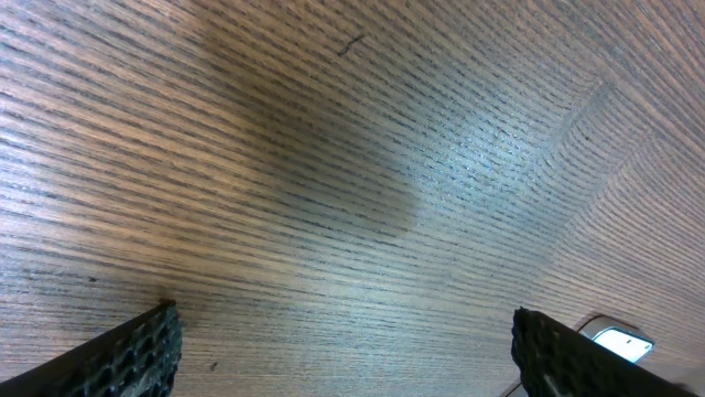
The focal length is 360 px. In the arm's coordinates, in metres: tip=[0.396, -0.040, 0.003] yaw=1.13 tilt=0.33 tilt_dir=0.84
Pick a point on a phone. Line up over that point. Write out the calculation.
Phone: pixel (619, 342)
Spot straight below the gripper: (331, 279)
Gap right in the picture ≈ 0.159 m
Gap up in the picture ≈ -0.088 m
Picture right, in the arm's axes = (cos(yaw), sin(yaw)) = (cos(1.13), sin(1.13)) = (0.427, 0.904)
Picture up, in the arm's axes = (-sin(yaw), cos(yaw)) = (-0.904, 0.427)
Move = gap right × picture right + gap up × picture up = 0.159 × (0.427, 0.904) + (-0.088) × (-0.904, 0.427) = (0.147, 0.106) m
Goal = tip + move = (0.396, -0.040) + (0.147, 0.106) = (0.543, 0.066) m
Distance to move = √(0.147² + 0.106²) = 0.181 m
Lined up before the move (within 0.02 m)? 0.181 ≥ 0.02, so no
